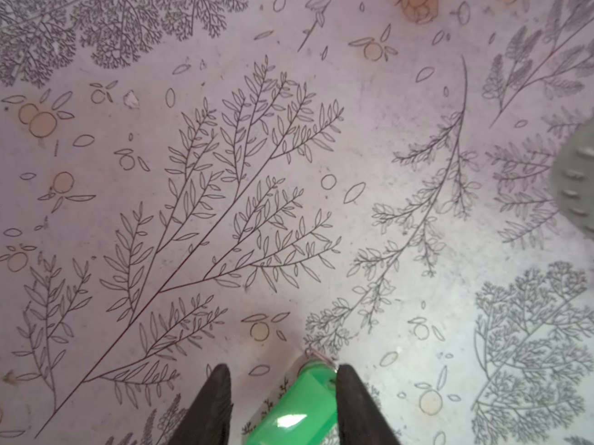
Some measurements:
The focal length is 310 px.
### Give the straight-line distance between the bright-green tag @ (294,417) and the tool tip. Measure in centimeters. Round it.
Close to 3 centimeters.

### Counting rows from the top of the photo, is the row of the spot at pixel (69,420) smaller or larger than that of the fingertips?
The row number is larger for the spot at pixel (69,420).

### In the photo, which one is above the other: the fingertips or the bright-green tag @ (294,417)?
The fingertips appear above the bright-green tag @ (294,417) in the photo.

